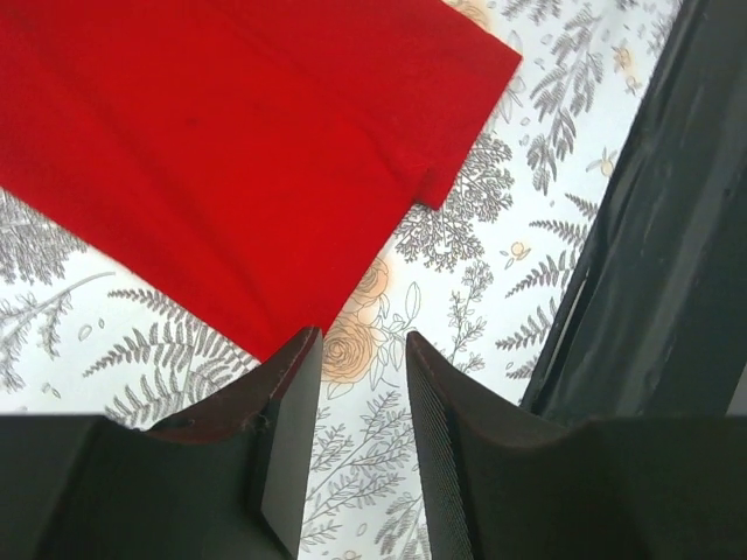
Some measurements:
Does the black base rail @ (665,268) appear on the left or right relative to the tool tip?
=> The answer is right.
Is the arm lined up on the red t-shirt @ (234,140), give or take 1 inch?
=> No.
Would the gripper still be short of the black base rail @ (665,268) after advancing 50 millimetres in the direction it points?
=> Yes.
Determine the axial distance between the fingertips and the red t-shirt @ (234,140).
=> 12.2 centimetres in the pointing direction.
